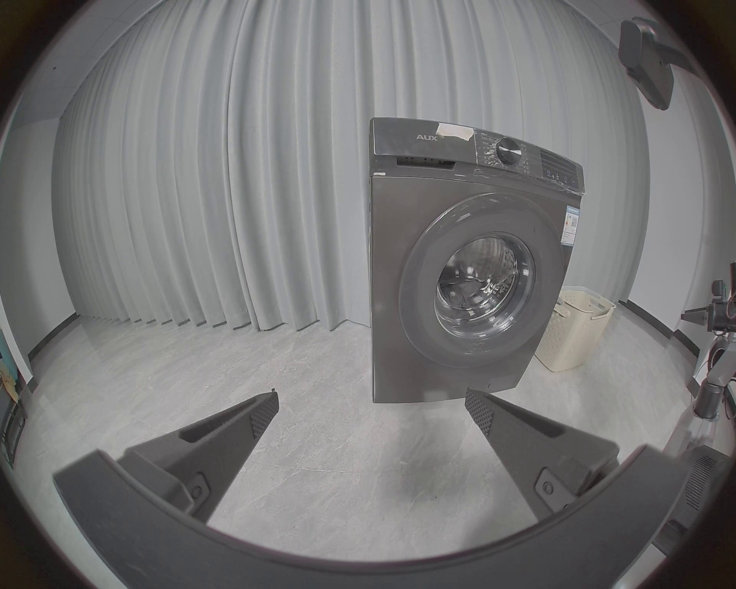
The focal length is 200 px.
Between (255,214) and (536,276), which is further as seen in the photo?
(255,214)

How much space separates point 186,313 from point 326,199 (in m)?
1.251

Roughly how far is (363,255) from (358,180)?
1.112ft

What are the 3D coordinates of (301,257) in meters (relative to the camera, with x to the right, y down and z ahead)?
(-0.335, -0.183, 0.971)

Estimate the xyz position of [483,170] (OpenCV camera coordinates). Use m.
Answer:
(0.240, -0.256, 0.332)

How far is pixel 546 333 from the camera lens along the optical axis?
2.431ft

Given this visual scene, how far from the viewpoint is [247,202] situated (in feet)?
2.647

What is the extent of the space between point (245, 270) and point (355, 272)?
56.6cm

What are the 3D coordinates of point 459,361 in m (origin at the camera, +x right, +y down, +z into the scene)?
(0.282, 0.206, 0.555)

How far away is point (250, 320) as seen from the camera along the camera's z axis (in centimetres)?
112.5

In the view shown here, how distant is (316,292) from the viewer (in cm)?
102.5

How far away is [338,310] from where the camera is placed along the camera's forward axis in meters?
1.088

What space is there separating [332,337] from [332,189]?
744 mm

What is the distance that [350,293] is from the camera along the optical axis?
41.61 inches

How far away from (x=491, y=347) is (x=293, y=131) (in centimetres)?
116.2

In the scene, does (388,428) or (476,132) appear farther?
(388,428)

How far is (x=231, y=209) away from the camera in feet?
2.564

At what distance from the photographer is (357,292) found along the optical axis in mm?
1030

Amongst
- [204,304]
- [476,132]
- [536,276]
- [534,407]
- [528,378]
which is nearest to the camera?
[476,132]

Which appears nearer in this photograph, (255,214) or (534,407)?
(534,407)

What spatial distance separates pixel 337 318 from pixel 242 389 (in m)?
0.599

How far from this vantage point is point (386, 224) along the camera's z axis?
1.301 feet

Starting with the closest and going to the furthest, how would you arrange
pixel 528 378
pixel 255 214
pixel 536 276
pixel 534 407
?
1. pixel 536 276
2. pixel 534 407
3. pixel 528 378
4. pixel 255 214
